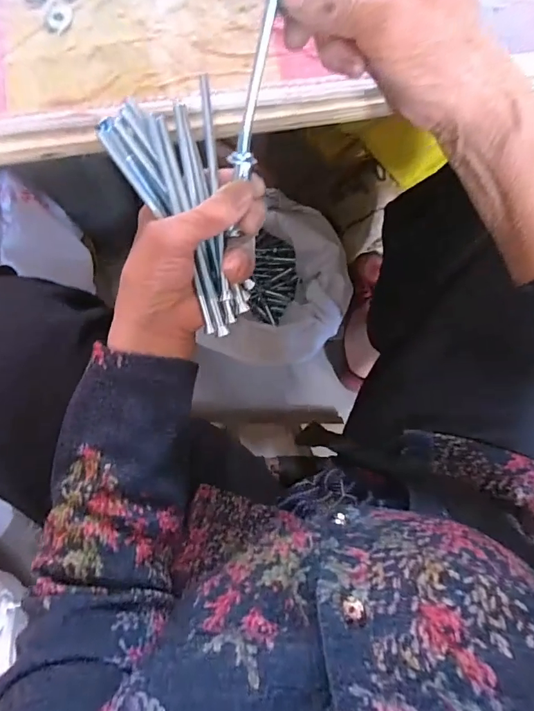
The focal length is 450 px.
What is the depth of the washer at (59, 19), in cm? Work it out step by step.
Edge pixels: (59, 4), (59, 34)
Physical size ≈ 2.3 cm
Size in the image = 34 - 4 = 30 px
Distance = focal length · physical size / size in the image = 450 · 2.3 / 30 = 34.5 cm
